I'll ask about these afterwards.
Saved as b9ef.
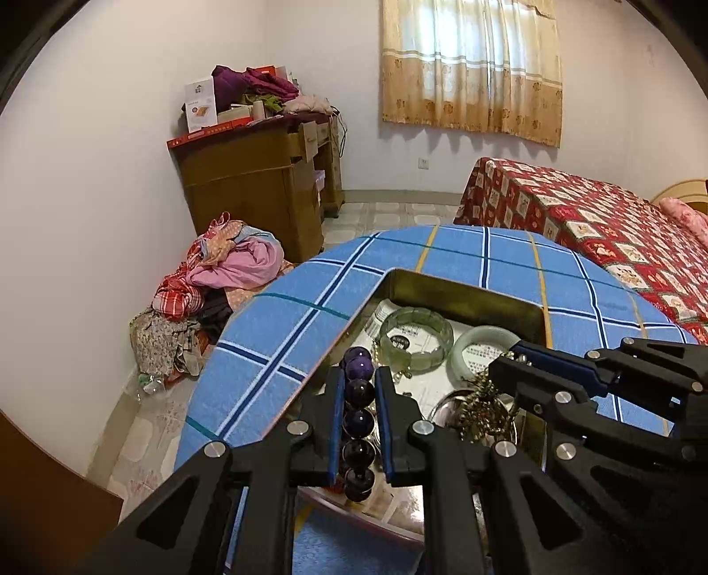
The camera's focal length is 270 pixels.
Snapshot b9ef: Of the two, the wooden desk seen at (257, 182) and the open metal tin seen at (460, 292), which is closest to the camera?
open metal tin
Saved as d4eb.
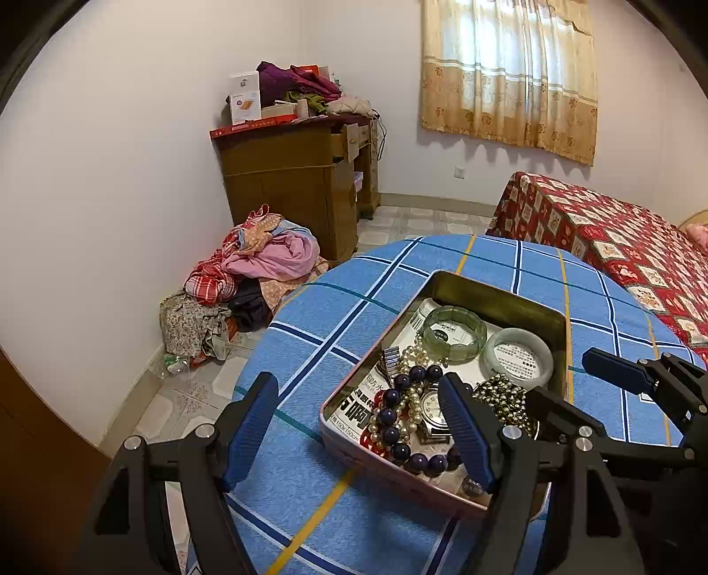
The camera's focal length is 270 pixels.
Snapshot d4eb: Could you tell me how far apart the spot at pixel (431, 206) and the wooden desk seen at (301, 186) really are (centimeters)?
140.7
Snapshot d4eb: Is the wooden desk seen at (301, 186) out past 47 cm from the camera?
Yes.
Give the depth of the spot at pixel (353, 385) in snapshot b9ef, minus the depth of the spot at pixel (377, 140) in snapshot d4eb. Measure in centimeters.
-172.8
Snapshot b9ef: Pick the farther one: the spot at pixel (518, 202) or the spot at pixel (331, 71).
spot at pixel (331, 71)
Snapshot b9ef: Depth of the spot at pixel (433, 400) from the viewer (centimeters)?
19.0
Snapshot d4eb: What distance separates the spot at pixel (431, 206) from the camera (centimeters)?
215.5
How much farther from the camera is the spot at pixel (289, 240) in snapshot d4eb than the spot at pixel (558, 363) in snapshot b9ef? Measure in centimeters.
103.2
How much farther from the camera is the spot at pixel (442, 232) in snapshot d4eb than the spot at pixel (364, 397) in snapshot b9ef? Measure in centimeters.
170.9
